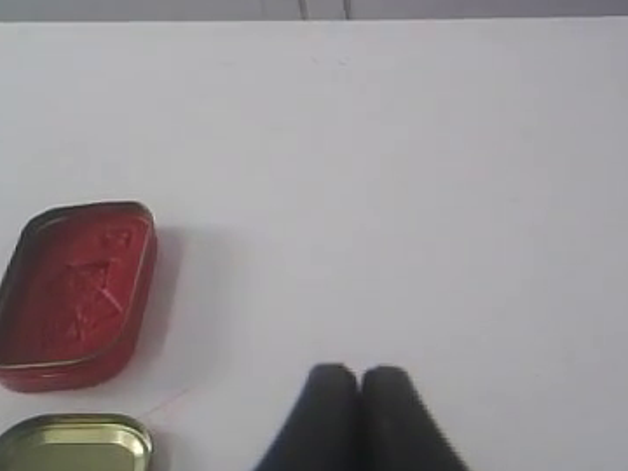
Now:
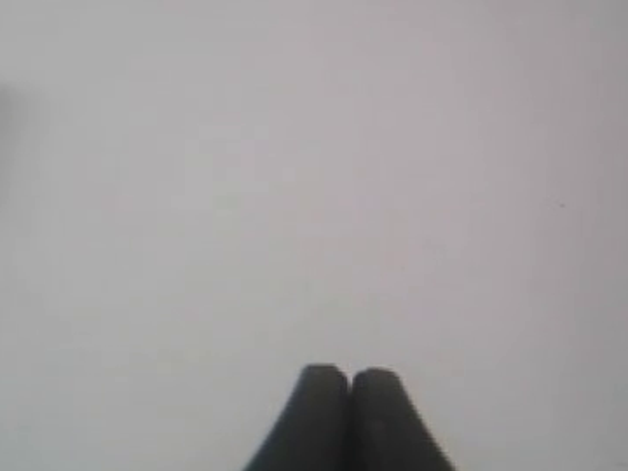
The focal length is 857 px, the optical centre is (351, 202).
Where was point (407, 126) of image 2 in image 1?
[570, 254]
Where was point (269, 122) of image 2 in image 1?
[444, 258]
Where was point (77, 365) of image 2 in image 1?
out of view
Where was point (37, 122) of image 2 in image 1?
[250, 271]
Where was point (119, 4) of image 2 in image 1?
[302, 130]
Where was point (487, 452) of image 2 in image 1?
out of view
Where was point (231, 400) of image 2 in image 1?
out of view
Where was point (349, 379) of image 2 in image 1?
on the gripper
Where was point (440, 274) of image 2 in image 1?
[610, 424]
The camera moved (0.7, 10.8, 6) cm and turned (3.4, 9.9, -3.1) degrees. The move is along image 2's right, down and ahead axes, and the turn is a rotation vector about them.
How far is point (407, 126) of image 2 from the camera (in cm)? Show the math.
Match in image 1: (570, 254)
Lens distortion: small
With the camera's turn undone = (570, 254) rotated by (-3.4, -9.9, 3.1) degrees = (414, 311)
Disparity in y = 311 - 126 = 185 px
Pixels from centre = 311 - 202 = 109 px
Depth = (focal length · move down - pixels from centre · move ahead) / disparity = (857 · 10.8 - 109 · 6) / 185 = (9255.6 - 654) / 185 = 8601.6 / 185 = 46.5 cm
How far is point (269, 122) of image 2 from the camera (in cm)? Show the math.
Match in image 1: (444, 258)
Lens distortion: small
With the camera's turn undone = (444, 258) rotated by (-3.4, -9.9, 3.1) degrees = (291, 310)
Disparity in y = 310 - 122 = 188 px
Pixels from centre = 310 - 202 = 108 px
Depth = (focal length · move down - pixels from centre · move ahead) / disparity = (857 · 10.8 - 108 · 6) / 188 = (9255.6 - 648) / 188 = 8607.6 / 188 = 45.8 cm
